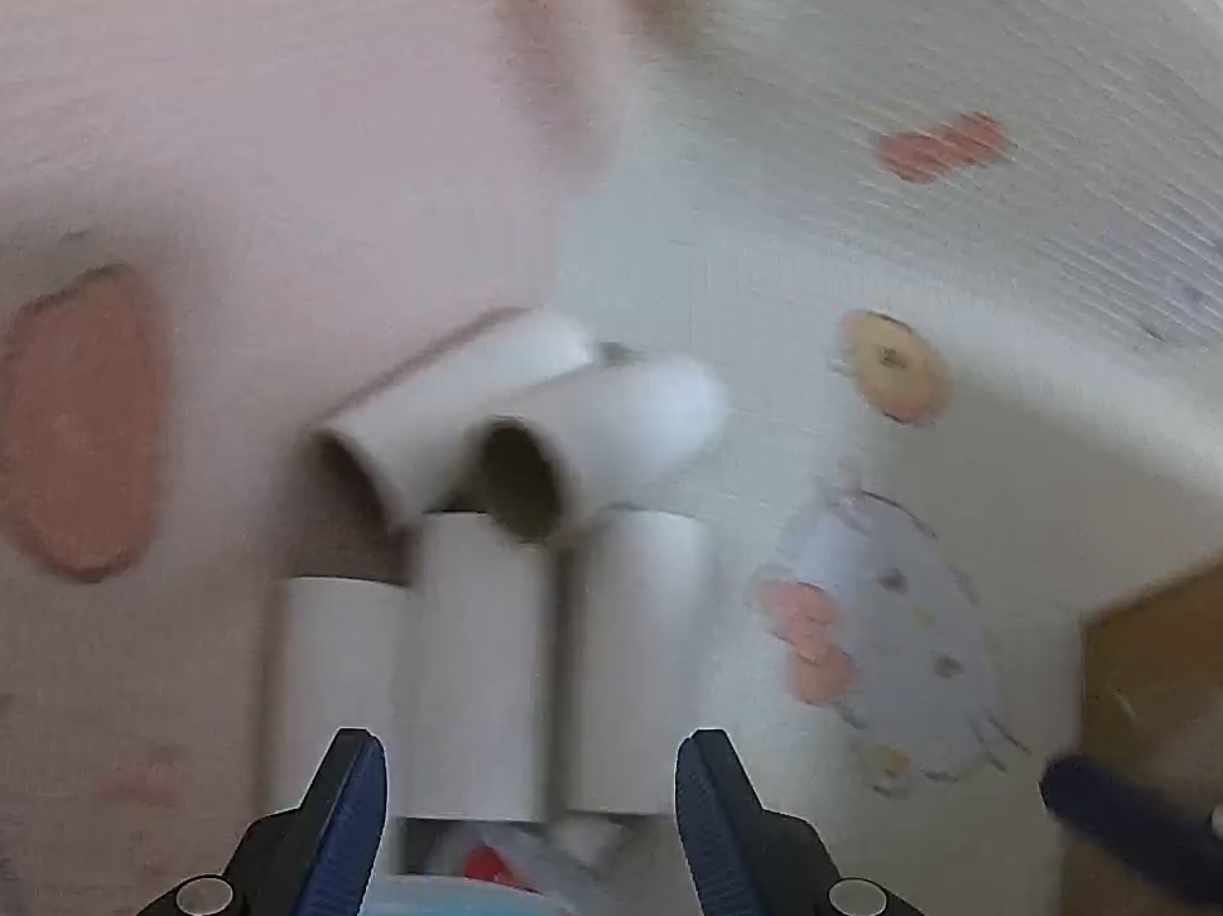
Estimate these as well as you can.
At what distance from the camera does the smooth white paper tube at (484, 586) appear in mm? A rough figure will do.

268 mm.

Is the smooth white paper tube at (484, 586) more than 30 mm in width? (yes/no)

Yes.

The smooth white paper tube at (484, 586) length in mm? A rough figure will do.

102 mm.

